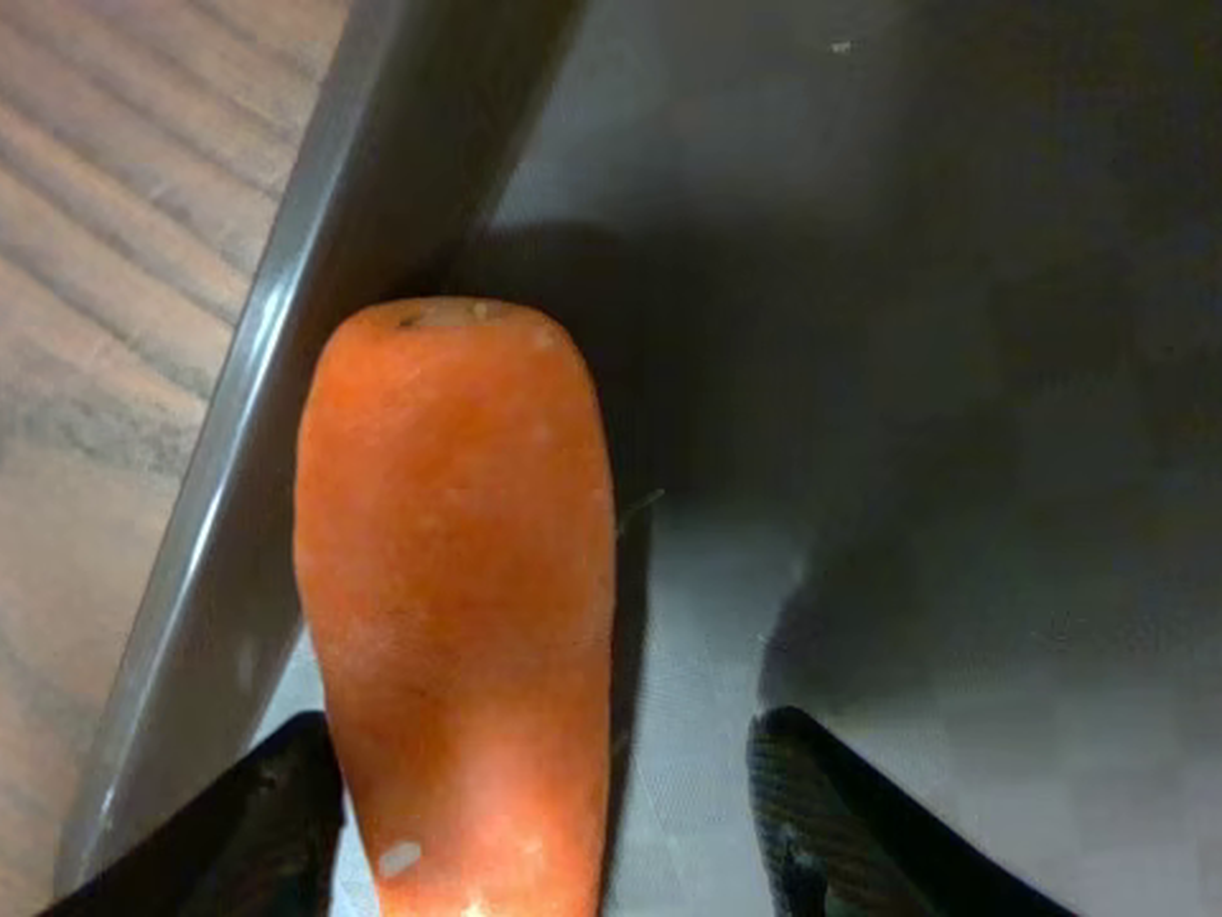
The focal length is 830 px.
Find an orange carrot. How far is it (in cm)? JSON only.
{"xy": [454, 518], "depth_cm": 7.0}
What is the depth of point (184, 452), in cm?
10.1
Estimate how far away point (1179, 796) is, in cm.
10.1
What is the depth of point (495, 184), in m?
0.084
